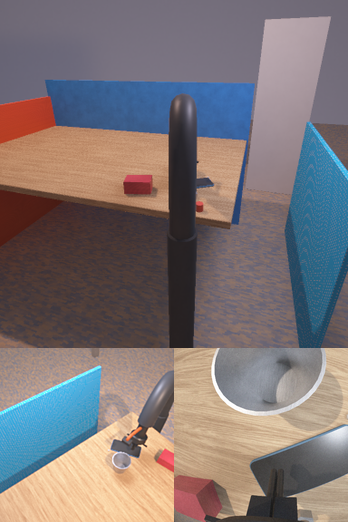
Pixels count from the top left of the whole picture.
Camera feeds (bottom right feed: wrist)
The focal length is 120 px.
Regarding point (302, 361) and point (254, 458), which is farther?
point (254, 458)

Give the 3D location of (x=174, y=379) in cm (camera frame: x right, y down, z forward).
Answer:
(-19.1, -11.3, 19.7)

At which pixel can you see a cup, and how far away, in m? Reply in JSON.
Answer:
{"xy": [267, 378], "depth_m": 0.154}

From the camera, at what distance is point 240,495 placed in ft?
0.659

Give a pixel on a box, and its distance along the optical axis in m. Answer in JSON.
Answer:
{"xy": [194, 497], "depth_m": 0.160}

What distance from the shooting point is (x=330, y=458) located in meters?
0.148

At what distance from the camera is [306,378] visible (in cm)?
10.6

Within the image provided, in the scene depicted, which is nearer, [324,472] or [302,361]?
[302,361]

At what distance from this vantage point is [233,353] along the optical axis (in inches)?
3.89

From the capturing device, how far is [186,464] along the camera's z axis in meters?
0.220

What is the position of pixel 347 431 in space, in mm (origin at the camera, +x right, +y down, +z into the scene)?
(117, -5, 136)

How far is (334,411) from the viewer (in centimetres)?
14.4

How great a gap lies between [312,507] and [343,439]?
132mm

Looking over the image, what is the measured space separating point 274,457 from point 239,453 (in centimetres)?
5.5

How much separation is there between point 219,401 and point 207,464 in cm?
11.2

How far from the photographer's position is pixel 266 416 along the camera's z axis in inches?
6.57

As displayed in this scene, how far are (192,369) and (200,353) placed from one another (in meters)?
0.034

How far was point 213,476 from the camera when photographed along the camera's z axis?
207 mm

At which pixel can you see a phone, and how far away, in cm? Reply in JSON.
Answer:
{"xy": [310, 461], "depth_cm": 15.5}
